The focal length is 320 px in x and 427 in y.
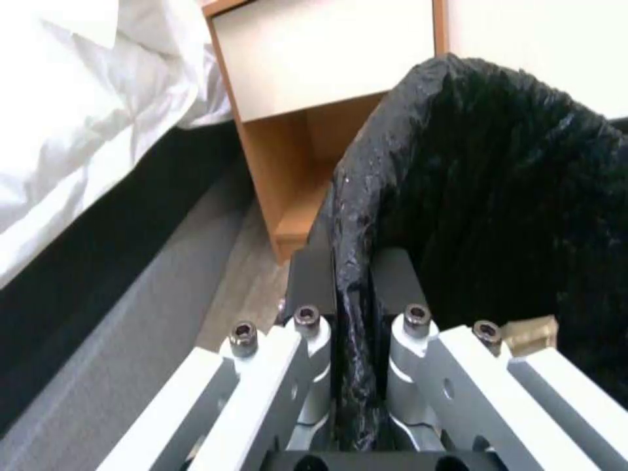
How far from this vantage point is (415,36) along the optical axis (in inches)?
18.54

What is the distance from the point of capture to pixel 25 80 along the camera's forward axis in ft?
1.110

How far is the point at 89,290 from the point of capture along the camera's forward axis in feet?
1.501

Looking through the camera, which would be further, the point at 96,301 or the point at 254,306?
the point at 254,306

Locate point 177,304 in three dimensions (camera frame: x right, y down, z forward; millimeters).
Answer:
(-273, 97, 629)

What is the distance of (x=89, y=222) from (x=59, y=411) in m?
0.190

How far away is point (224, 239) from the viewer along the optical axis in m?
0.833

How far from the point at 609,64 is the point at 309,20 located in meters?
0.647

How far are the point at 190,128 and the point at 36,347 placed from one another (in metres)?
0.364

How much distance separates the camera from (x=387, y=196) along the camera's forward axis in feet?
0.428

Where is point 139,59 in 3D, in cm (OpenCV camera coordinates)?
(-24.8, -18.8, 44.6)

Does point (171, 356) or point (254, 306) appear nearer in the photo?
point (171, 356)

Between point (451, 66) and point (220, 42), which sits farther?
point (220, 42)

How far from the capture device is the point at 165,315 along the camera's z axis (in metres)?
0.594

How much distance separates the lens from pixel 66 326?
42.8cm

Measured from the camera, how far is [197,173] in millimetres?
676

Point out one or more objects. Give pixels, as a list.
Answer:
- black liner (497, 196)

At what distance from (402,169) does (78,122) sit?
412 mm
